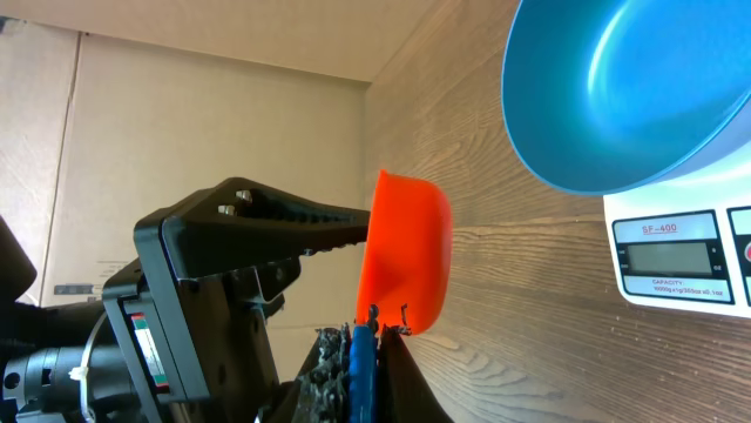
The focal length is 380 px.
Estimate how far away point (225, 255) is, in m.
0.13
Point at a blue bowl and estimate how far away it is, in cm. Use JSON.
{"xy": [627, 76], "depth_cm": 26.2}
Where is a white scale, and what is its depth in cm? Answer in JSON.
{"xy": [678, 219], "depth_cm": 24.3}
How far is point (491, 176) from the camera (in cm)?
46.8
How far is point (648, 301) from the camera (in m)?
0.27
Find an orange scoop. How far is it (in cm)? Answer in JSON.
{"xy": [407, 248], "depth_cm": 12.6}
